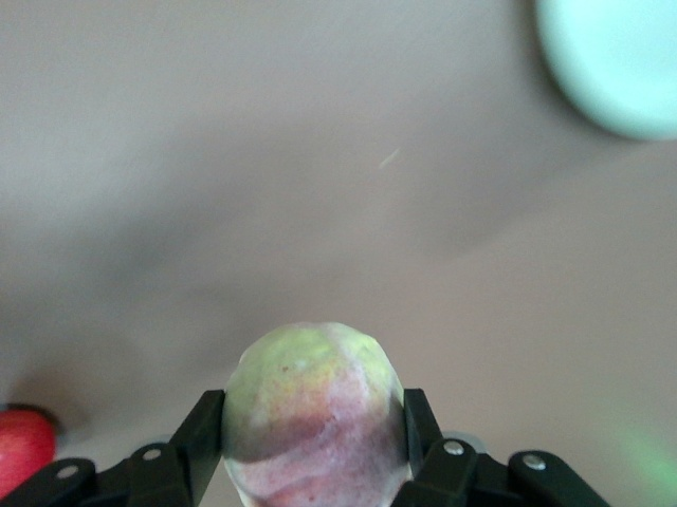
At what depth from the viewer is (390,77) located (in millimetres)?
288

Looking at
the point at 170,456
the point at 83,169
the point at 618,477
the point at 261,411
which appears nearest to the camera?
the point at 170,456

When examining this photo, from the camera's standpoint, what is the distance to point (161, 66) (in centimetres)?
27.7

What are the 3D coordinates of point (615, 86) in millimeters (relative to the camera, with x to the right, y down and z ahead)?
(195, -120, 288)

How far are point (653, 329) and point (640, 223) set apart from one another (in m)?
0.118

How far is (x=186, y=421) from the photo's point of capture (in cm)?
12.9

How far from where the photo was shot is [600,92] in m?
0.289

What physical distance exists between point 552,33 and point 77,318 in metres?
0.429

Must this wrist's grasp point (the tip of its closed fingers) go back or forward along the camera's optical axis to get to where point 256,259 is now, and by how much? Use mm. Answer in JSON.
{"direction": "forward", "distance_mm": 175}

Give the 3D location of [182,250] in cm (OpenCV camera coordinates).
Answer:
(-12.9, -0.4, 33.2)

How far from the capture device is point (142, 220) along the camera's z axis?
1.049ft

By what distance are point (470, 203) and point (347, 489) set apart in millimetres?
252

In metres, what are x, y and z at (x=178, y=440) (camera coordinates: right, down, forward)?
(-0.047, 0.054, 0.118)

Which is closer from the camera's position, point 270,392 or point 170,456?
point 170,456

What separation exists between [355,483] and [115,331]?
30.3 cm

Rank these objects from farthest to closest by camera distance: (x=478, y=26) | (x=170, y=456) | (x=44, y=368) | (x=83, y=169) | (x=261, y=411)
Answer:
(x=44, y=368), (x=83, y=169), (x=478, y=26), (x=261, y=411), (x=170, y=456)

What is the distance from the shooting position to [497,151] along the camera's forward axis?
314mm

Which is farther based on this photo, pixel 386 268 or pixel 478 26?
pixel 386 268

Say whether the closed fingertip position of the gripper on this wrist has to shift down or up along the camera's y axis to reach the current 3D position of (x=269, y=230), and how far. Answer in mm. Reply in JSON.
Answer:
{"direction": "up", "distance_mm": 79}

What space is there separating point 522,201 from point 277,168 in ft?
0.647

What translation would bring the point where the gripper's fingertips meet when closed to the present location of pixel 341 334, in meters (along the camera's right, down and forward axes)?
(0.011, -0.028, 0.001)

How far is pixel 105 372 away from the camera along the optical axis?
1.224 feet

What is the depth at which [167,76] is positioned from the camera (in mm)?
280

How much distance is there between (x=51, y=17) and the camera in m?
0.262

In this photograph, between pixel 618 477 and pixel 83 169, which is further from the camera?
pixel 618 477

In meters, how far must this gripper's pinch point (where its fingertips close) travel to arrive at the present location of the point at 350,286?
0.194

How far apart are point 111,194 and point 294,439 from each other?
0.856ft
